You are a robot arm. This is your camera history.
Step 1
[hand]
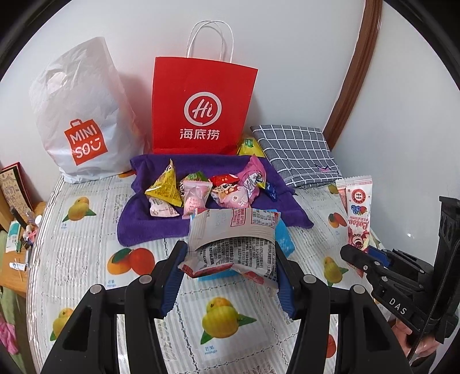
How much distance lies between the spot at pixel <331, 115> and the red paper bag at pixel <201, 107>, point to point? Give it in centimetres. 58.2 centimetres
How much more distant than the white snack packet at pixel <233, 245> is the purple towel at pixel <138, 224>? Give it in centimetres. 14.9 centimetres
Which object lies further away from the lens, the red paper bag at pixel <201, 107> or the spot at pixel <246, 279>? The red paper bag at pixel <201, 107>
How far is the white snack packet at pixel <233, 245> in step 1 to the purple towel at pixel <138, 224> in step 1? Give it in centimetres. 20.7 centimetres
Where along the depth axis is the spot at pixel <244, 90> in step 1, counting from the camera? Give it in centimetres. 34.5 centimetres
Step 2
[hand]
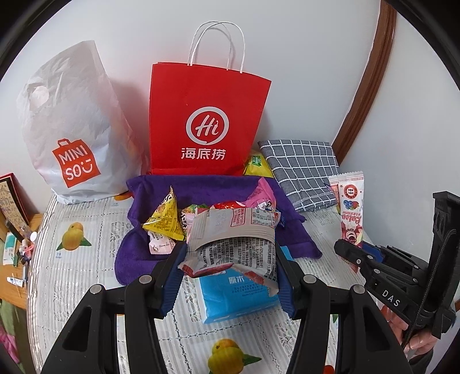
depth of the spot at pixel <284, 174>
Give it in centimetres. 44.3 centimetres
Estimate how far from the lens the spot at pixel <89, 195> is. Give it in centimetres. 29.6 centimetres
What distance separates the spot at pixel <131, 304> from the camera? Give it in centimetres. 5.7 centimetres
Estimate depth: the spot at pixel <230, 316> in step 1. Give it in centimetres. 21.4 centimetres
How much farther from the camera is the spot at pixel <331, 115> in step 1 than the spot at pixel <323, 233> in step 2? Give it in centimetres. 19.4 centimetres
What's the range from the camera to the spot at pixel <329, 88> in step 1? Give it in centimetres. 49.8 centimetres
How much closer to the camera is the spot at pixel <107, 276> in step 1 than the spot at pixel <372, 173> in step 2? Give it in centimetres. 29.0 centimetres
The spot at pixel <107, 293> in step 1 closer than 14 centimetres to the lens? Yes
